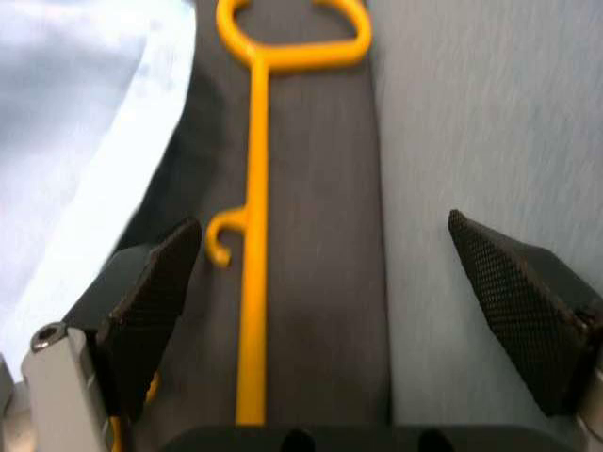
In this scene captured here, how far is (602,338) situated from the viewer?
2.72 inches

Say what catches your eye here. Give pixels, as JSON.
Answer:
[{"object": "yellow plastic clothes hanger", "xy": [252, 234]}]
